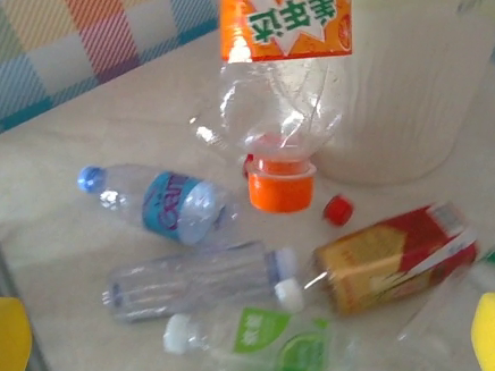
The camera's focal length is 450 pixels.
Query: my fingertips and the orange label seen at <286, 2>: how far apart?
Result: approx. 12.1 centimetres
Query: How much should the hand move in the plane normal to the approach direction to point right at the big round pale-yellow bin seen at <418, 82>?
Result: 15.8 centimetres to the right; 5.1 centimetres down
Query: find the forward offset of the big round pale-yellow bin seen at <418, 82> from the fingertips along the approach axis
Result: approx. 32.7 centimetres
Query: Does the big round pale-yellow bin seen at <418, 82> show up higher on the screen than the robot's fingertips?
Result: yes
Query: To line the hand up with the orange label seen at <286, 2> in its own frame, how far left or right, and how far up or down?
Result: 1.5 centimetres to the right; 4.8 centimetres up
